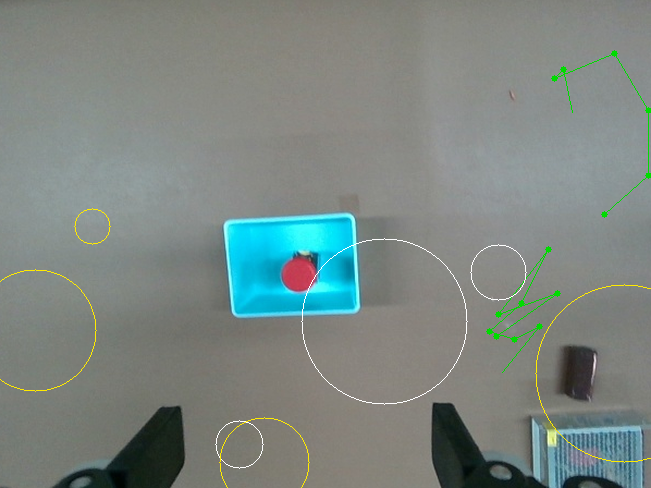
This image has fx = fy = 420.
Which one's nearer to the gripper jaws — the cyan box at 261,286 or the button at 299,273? button
